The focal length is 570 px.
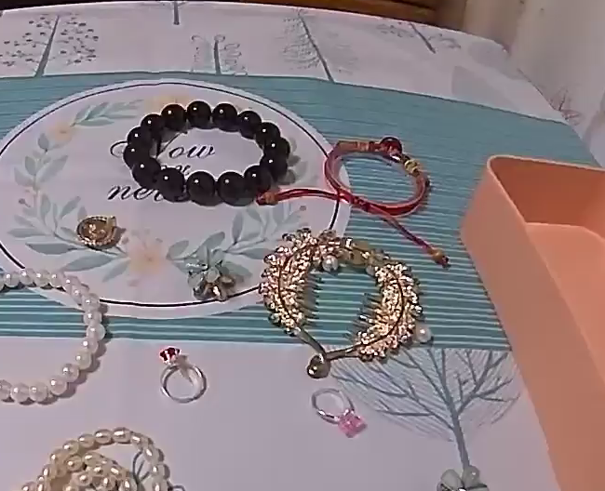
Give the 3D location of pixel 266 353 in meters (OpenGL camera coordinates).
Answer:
(-0.015, -0.045, -0.233)

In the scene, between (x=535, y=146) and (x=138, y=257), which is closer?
(x=138, y=257)

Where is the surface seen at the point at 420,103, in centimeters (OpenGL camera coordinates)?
(9.1, 10.8, -41.9)

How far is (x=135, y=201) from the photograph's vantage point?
286 millimetres

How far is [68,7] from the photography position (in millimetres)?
470

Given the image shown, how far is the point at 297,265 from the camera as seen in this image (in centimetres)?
26.7

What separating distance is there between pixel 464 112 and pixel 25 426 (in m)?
0.373

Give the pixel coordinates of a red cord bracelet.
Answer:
[376,179]

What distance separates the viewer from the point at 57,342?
0.716ft

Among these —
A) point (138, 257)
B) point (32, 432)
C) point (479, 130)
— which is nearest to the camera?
point (32, 432)

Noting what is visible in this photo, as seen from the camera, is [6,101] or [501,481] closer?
[501,481]

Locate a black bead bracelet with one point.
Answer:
(208, 151)

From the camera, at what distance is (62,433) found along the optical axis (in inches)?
7.49

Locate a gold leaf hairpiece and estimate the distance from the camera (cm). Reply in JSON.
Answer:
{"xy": [339, 295], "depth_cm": 26.4}

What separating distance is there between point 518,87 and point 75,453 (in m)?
0.474

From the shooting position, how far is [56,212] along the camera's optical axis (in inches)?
10.72

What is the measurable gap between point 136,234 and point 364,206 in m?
0.122

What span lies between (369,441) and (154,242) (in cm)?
13.6

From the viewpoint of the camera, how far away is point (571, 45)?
652 mm

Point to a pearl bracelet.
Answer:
(18,332)

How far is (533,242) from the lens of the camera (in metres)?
0.247
